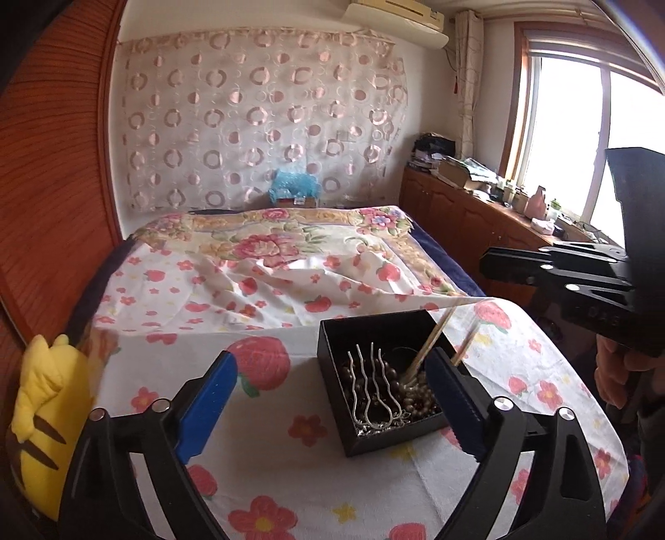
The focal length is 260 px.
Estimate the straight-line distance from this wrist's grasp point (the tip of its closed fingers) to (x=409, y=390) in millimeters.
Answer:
143

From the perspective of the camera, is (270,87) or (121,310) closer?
(121,310)

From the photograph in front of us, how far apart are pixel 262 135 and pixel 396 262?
138.4 centimetres

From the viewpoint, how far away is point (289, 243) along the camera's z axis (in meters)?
1.078

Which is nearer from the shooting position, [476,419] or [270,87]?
[476,419]

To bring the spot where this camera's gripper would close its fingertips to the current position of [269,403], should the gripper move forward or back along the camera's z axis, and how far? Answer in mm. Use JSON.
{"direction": "forward", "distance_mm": 97}

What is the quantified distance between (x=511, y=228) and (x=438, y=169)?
2.657 feet

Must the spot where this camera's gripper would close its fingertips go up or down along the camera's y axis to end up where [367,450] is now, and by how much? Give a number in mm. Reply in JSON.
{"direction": "down", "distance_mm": 111}

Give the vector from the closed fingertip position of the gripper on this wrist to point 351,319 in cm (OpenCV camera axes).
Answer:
(2.0, 0.3, 13.1)

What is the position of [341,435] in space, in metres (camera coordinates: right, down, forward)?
(0.008, 0.135, 0.196)

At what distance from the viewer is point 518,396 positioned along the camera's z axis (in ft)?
0.794

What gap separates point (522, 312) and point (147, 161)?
2238 millimetres

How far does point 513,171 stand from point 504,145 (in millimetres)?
220

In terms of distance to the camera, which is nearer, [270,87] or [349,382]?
[349,382]

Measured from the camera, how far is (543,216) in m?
1.146

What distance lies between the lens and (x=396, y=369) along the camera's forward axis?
0.269 metres

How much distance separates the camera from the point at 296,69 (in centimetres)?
135.8

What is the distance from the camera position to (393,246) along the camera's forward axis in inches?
46.04

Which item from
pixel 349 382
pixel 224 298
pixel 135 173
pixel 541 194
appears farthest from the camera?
pixel 135 173

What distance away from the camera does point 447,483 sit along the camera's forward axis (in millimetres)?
164

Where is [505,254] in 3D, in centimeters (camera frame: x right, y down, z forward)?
(11.9, -1.9, 14.7)

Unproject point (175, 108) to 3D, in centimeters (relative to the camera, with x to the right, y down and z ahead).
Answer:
(-111.5, -123.9, 124.4)

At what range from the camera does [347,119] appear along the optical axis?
5.534 ft

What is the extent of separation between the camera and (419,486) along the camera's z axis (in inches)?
6.48

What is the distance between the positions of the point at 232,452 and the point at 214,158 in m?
1.923

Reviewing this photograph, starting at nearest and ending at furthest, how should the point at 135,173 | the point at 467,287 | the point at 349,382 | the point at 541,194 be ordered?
the point at 349,382, the point at 467,287, the point at 541,194, the point at 135,173

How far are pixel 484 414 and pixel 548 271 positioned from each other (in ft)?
0.341
